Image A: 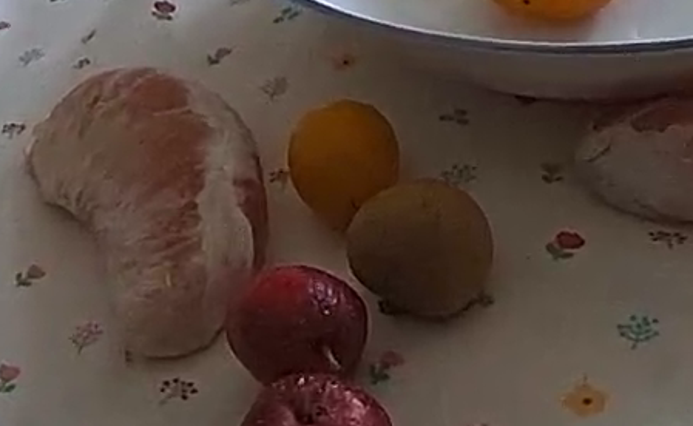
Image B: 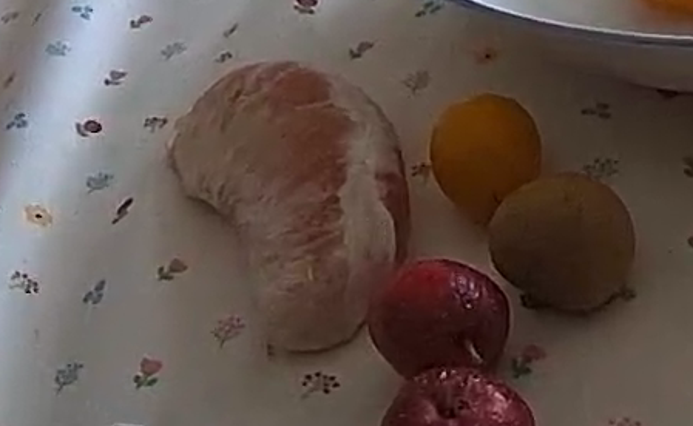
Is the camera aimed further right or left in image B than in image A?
Left

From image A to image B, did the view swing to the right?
No

